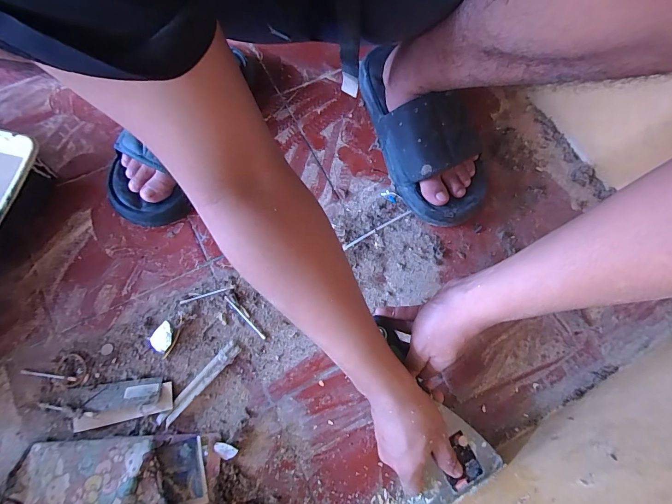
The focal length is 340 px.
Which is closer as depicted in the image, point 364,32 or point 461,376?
point 364,32

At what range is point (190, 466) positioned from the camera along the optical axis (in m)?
0.378

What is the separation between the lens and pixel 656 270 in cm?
18.7

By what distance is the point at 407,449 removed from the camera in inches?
12.48

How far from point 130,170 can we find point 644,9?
0.507m

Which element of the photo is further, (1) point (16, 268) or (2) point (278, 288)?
(1) point (16, 268)

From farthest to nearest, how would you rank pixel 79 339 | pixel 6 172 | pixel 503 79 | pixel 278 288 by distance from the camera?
pixel 6 172
pixel 79 339
pixel 503 79
pixel 278 288

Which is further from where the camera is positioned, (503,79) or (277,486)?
(277,486)

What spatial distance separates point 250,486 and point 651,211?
43.6 centimetres

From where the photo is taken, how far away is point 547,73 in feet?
0.873

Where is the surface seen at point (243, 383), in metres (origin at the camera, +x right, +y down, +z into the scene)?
(-0.113, 0.160, 0.415)

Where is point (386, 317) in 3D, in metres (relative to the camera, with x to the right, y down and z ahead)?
(0.059, 0.076, 0.395)

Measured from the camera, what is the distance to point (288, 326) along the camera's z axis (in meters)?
0.438

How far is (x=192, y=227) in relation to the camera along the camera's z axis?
1.542 ft

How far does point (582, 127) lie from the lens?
49.1 cm

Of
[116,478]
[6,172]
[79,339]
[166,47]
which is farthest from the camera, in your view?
[6,172]

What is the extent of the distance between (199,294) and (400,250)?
0.897ft

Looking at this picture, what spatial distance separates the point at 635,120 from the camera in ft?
1.400

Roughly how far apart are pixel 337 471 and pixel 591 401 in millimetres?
311

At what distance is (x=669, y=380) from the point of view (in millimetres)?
356

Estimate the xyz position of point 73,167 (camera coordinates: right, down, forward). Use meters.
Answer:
(-0.375, -0.121, 0.487)

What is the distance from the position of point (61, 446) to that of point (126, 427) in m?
0.062

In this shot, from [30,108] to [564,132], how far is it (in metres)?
0.807
